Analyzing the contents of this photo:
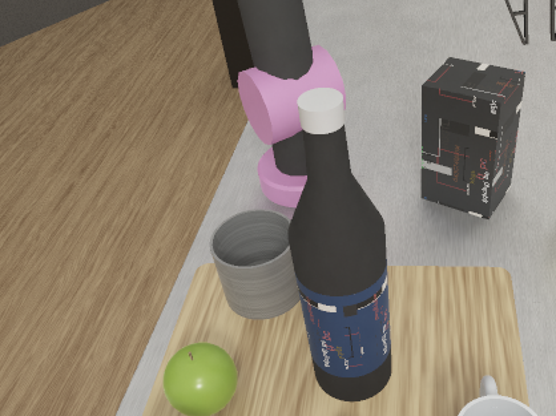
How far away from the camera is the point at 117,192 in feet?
8.022

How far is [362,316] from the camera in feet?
1.598

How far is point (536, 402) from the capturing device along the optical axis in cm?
53.2

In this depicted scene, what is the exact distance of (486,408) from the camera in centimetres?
46.0

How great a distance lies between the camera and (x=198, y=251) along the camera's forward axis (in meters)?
0.756

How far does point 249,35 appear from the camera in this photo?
691 mm

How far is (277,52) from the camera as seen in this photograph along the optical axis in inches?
26.94

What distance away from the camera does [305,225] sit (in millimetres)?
448

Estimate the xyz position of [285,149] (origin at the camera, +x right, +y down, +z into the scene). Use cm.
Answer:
(0.9, -7.2, 76.1)

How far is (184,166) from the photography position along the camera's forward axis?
2510 millimetres
